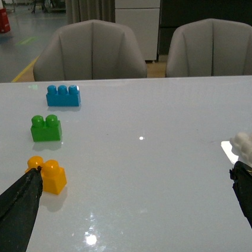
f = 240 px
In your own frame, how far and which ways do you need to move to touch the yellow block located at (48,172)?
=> 11.1 cm to the left, 21.5 cm down and 21.9 cm forward
